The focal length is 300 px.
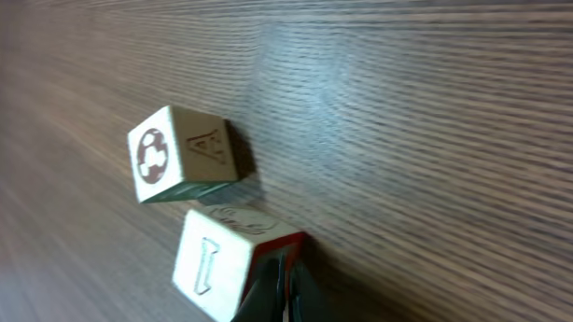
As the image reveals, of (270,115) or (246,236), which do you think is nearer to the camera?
(246,236)

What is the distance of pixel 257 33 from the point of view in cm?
13.1

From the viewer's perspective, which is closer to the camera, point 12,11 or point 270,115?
point 270,115

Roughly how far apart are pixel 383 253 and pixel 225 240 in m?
0.050

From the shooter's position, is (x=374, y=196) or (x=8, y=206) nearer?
(x=374, y=196)

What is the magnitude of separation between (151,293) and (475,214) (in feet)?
0.518

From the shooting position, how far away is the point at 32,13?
0.286 metres

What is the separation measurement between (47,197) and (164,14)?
186 millimetres

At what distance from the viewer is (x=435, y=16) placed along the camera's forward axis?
0.302 feet

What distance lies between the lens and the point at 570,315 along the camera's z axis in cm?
7.2

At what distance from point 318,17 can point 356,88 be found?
0.033 m

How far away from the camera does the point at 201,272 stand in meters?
0.098

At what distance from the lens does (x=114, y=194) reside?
18.8 cm

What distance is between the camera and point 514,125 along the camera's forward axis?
0.262ft

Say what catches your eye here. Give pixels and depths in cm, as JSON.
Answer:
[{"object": "soccer-ball cube", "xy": [177, 154], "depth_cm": 10.9}]

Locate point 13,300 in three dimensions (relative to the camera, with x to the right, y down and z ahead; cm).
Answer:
(-24.9, 12.7, 27.4)

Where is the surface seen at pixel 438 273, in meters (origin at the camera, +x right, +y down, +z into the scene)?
(0.044, 0.033, 0.088)

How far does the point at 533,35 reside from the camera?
0.079 m
